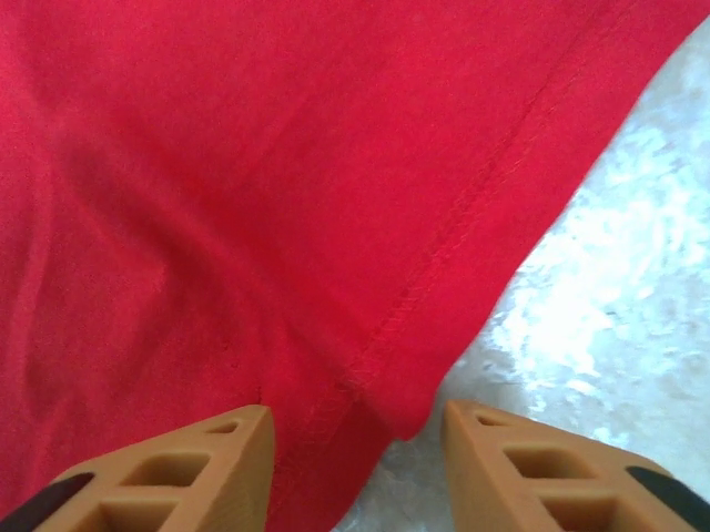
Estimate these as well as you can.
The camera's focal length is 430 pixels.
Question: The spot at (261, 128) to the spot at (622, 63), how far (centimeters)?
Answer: The distance of the spot at (261, 128) from the spot at (622, 63) is about 8.4cm.

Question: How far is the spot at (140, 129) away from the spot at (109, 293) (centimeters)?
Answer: The spot at (140, 129) and the spot at (109, 293) are 4.2cm apart.

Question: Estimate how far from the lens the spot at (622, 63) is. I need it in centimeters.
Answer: Seen from the camera, the spot at (622, 63) lies at a depth of 9.7cm.

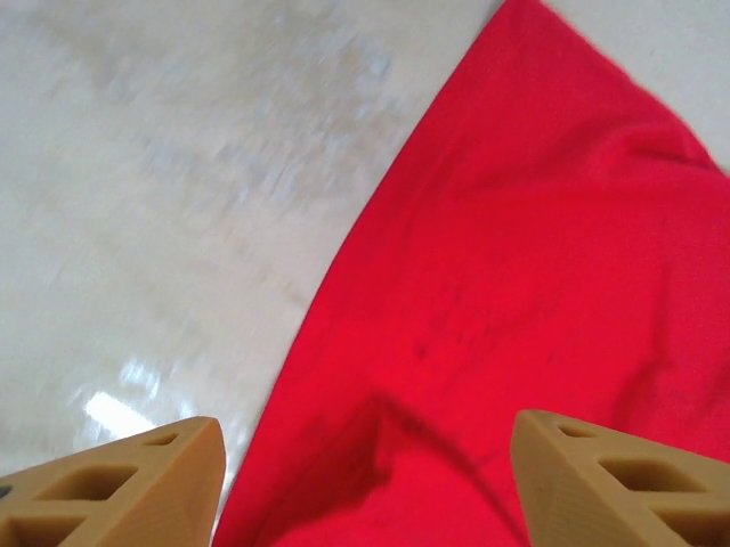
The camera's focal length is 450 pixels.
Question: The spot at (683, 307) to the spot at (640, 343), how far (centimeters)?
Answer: The distance of the spot at (683, 307) from the spot at (640, 343) is about 3.3cm.

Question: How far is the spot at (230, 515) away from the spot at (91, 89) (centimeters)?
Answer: The spot at (230, 515) and the spot at (91, 89) are 20.4cm apart.

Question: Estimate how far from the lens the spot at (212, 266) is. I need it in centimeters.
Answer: Seen from the camera, the spot at (212, 266) lies at a depth of 20.4cm.

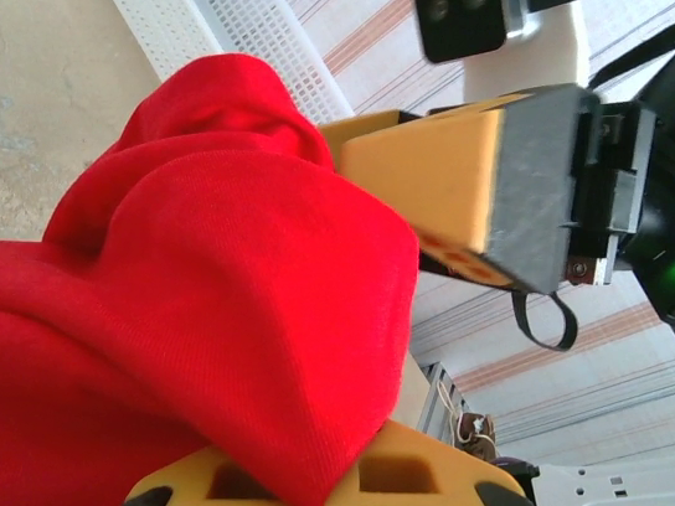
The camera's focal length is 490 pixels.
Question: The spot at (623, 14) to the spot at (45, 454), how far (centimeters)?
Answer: The distance of the spot at (623, 14) from the spot at (45, 454) is about 69.9cm.

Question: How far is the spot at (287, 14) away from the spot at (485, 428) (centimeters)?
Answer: The spot at (287, 14) and the spot at (485, 428) are 65.5cm apart.

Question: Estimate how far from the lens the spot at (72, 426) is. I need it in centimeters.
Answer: Seen from the camera, the spot at (72, 426) lies at a depth of 9.0cm.

